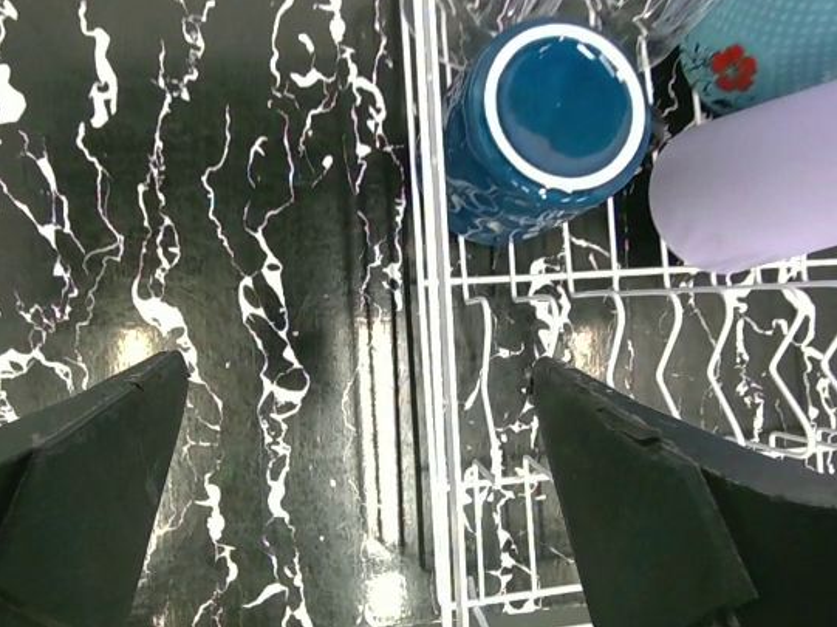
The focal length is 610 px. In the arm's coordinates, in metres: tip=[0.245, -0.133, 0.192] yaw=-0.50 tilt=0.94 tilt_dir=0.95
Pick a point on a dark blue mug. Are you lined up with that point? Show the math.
Dark blue mug: pixel (546, 115)
Spot straight below the gripper: (306, 344)
Error right in the image ~ 0.088 m
Error up in the image ~ 0.097 m
Image right, in the arm's axes = (cos(yaw), sin(yaw)) = (cos(-0.50), sin(-0.50)) = (0.878, -0.479)
Image up, in the arm's axes = (-sin(yaw), cos(yaw)) = (0.479, 0.878)
Move = error right * image right + error up * image up = 0.088 * (0.878, -0.479) + 0.097 * (0.479, 0.878) = (0.124, 0.043) m
New position = tip + move = (0.245, -0.133) + (0.124, 0.043) = (0.369, -0.090) m
Distance to move = sqrt(0.124**2 + 0.043**2) = 0.131 m
Lined up (within 0.02 m)? 0.131 >= 0.02, so no
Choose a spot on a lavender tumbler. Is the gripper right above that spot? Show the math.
Lavender tumbler: pixel (757, 188)
Spot straight below the gripper: (306, 344)
Error right in the image ~ 0.199 m
Error up in the image ~ 0.077 m
Image right, in the arm's axes = (cos(yaw), sin(yaw)) = (cos(-0.50), sin(-0.50)) = (0.878, -0.479)
Image up, in the arm's axes = (-sin(yaw), cos(yaw)) = (0.479, 0.878)
Move = error right * image right + error up * image up = 0.199 * (0.878, -0.479) + 0.077 * (0.479, 0.878) = (0.212, -0.028) m
New position = tip + move = (0.245, -0.133) + (0.212, -0.028) = (0.457, -0.161) m
Distance to move = sqrt(0.212**2 + (-0.028)**2) = 0.214 m
Lined up (within 0.02 m)? 0.214 >= 0.02, so no
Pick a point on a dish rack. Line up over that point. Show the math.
Dish rack: pixel (735, 355)
Spot straight below the gripper: (306, 344)
Error right in the image ~ 0.265 m
Error up in the image ~ -0.003 m
Image right, in the arm's axes = (cos(yaw), sin(yaw)) = (cos(-0.50), sin(-0.50)) = (0.878, -0.479)
Image up, in the arm's axes = (-sin(yaw), cos(yaw)) = (0.479, 0.878)
Move = error right * image right + error up * image up = 0.265 * (0.878, -0.479) + (-0.003) * (0.479, 0.878) = (0.231, -0.130) m
New position = tip + move = (0.245, -0.133) + (0.231, -0.130) = (0.476, -0.263) m
Distance to move = sqrt(0.231**2 + (-0.130)**2) = 0.265 m
Lined up before the move (within 0.02 m)? 0.265 >= 0.02, so no
